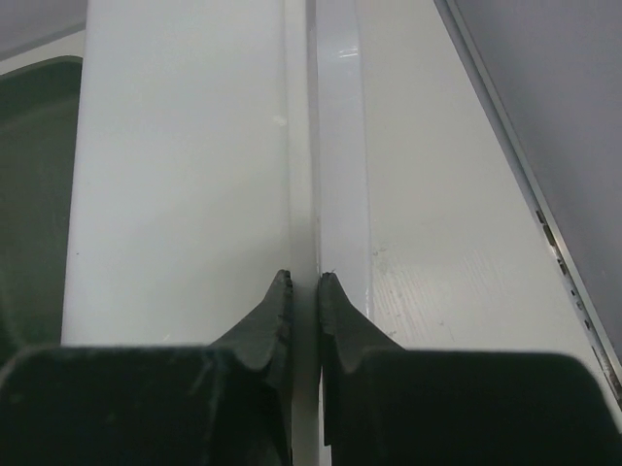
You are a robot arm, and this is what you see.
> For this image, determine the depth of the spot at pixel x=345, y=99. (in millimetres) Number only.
289
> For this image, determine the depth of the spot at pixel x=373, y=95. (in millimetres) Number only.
473
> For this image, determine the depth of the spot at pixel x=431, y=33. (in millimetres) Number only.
472
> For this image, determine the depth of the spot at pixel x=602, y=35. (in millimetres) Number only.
324
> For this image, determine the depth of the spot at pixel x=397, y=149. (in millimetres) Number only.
459
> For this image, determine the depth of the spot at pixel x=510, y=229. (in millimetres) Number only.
430
